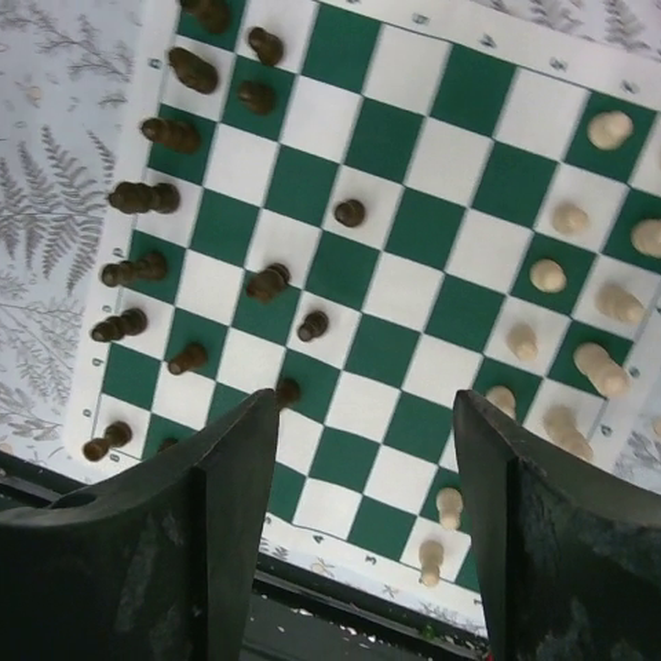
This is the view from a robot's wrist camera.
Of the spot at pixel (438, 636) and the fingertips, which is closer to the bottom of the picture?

The spot at pixel (438, 636).

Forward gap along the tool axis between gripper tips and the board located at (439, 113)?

Approx. 19 cm.

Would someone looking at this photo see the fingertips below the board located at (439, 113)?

Yes.

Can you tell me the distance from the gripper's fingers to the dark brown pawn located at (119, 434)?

Approx. 26 cm.

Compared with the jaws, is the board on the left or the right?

Right.

